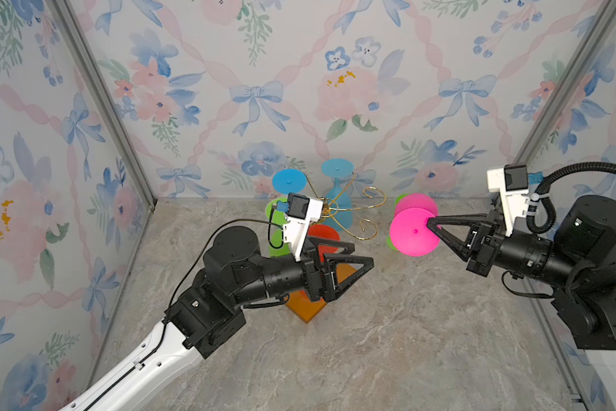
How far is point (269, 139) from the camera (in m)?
1.092
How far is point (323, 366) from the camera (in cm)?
88.3
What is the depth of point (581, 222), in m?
0.414
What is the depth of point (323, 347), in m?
0.917
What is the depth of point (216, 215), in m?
1.197
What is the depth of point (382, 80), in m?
0.955
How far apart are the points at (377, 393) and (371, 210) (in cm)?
58.2
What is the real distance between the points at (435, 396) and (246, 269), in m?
0.643
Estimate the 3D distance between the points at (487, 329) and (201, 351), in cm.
78.9
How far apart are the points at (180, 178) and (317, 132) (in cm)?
48.1
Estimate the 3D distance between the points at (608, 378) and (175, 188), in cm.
118.3
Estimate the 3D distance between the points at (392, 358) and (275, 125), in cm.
71.1
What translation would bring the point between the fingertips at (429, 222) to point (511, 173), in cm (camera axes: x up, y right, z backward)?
5.9, 7.7, 8.3
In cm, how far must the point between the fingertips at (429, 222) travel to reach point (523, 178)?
13.7
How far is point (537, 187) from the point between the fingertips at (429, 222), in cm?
14.4
